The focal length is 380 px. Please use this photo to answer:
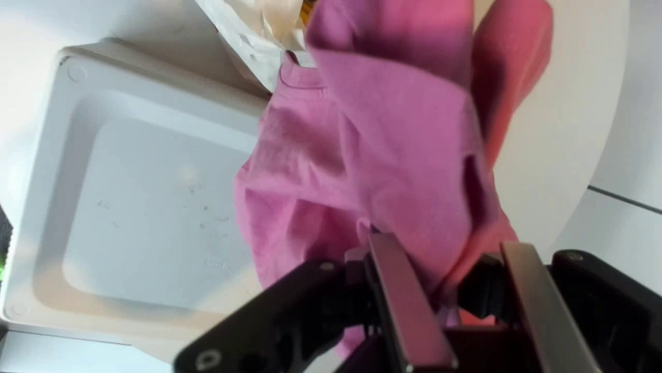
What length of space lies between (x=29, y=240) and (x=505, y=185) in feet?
2.331

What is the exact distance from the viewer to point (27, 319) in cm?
36.6

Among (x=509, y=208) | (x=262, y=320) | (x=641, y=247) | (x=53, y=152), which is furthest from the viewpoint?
(x=641, y=247)

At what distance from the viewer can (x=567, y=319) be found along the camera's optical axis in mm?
85

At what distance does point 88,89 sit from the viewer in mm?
324

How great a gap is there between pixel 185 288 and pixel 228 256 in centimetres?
5.7

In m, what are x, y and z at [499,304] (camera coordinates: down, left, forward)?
(0.029, -0.041, 0.094)

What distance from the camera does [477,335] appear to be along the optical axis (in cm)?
9.1

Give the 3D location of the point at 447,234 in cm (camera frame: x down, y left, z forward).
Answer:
(1.4, -3.4, 11.1)

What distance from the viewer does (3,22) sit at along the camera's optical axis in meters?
0.415

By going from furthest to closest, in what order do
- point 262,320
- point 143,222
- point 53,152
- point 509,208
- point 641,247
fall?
point 641,247 > point 509,208 > point 143,222 > point 53,152 > point 262,320

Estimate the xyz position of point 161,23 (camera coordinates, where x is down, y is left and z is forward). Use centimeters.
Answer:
(-20.0, 20.8, 46.0)

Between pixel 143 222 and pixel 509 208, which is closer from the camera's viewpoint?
pixel 143 222

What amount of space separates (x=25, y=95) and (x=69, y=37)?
0.281 feet

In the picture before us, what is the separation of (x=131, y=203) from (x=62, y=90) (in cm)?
11.4

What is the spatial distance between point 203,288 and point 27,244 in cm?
16.5

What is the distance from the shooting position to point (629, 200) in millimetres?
923

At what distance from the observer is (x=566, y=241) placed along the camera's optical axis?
3.329 feet

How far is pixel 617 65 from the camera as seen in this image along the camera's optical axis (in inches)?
27.74

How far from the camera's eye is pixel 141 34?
1.500 ft

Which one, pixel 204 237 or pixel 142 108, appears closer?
pixel 142 108

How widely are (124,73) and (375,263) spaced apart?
312mm

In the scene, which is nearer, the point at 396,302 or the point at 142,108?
the point at 396,302
